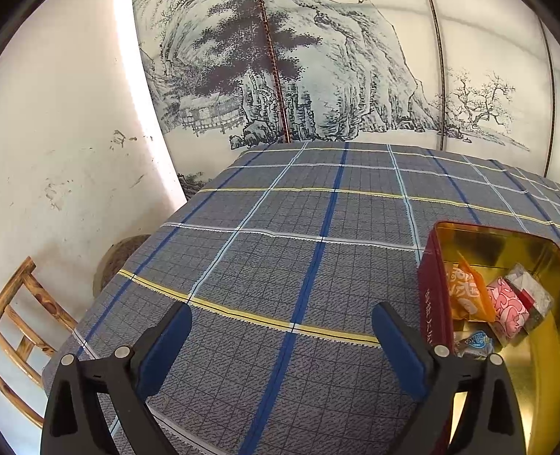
depth at point (306, 429): 9.4 cm
depth at point (351, 417): 9.6 cm
depth at point (296, 61): 51.9 cm
depth at point (262, 246): 24.5 cm
